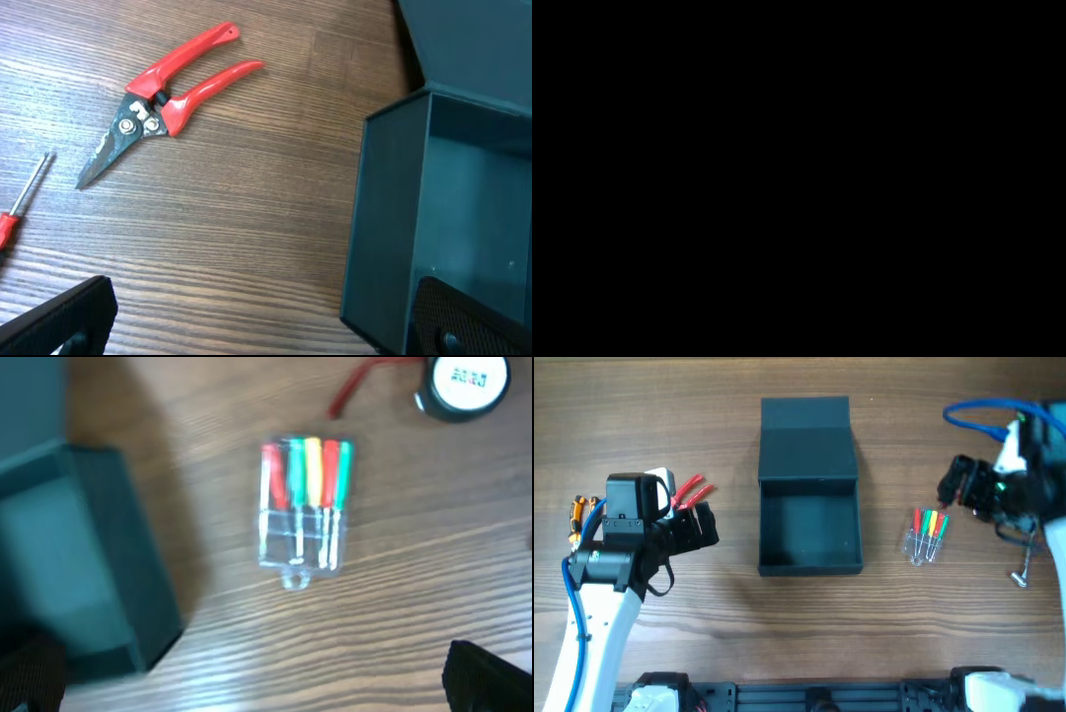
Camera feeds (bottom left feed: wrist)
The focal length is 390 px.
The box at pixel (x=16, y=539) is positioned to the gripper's left.
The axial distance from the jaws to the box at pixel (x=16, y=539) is 27 cm.
